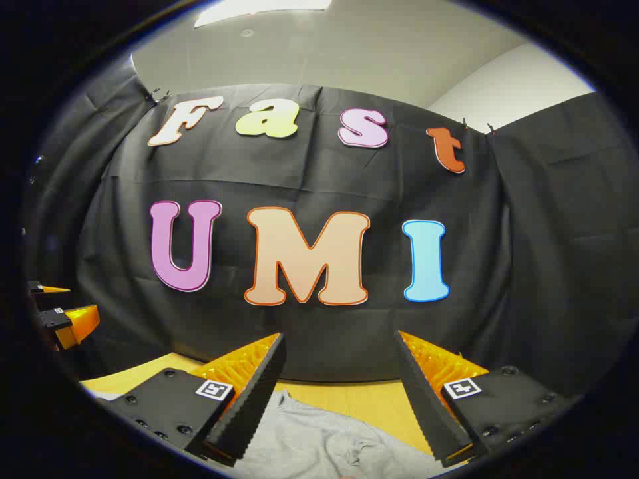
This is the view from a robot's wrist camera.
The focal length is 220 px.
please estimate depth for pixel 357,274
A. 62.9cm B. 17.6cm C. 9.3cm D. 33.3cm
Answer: A
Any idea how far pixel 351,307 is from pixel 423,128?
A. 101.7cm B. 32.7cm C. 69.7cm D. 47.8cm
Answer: A
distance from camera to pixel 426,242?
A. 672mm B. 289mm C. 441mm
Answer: A
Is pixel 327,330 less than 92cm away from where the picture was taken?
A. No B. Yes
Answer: B
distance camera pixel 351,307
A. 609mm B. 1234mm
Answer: A
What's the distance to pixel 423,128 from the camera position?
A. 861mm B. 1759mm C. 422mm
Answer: A
